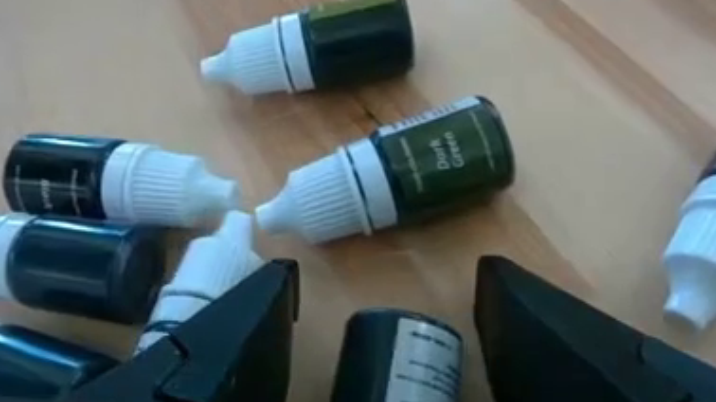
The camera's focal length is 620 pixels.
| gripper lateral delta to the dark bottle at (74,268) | 5.4 cm to the left. |
